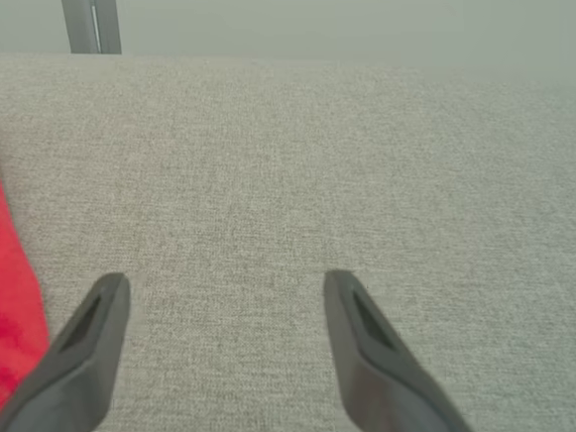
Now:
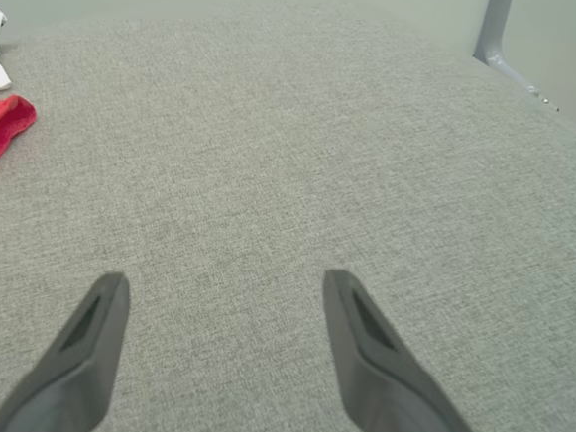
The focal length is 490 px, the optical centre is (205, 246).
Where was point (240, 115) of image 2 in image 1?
[507, 246]
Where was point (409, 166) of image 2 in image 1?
out of view
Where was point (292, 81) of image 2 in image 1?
[570, 215]
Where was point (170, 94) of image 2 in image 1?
[416, 191]
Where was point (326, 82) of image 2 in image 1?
out of view
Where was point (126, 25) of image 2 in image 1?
[361, 86]
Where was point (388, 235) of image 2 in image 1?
out of view
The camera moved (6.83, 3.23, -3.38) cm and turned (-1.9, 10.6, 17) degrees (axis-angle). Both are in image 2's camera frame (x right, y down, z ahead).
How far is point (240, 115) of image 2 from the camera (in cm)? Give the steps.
Same point in image 1: (507, 246)
Lens distortion: small
Corrected for the turn = (507, 246) rotated by (1.9, -10.6, -17) degrees = (381, 162)
Parallax in x = 381 - 240 = 141 px
Pixels from centre = 381 - 205 = 176 px
Depth = (focal length * move right - pixels from centre * move ahead) / parallax = (490 * 6.83 - 176 * (-3.38)) / 141 = (3346.7 - (-594.88)) / 141 = 3941.58 / 141 = 28.0 cm
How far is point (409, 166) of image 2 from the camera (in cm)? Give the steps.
Same point in image 1: out of view, so can't triangulate
Depth ~ 24.1 cm
